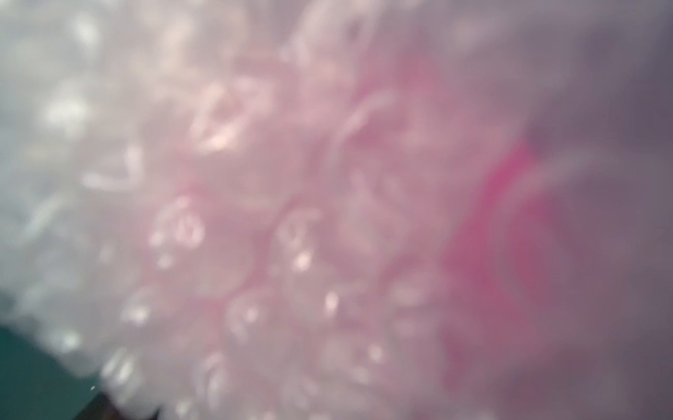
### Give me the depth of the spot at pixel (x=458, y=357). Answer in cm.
7.2 cm.

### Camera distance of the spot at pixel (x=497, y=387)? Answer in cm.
Close to 8.7 cm.

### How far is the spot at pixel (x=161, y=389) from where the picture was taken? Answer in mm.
I'd say 69 mm.

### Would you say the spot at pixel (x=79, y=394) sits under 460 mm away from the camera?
Yes

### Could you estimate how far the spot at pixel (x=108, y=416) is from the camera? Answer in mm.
About 74 mm from the camera.

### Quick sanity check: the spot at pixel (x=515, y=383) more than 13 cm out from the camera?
No

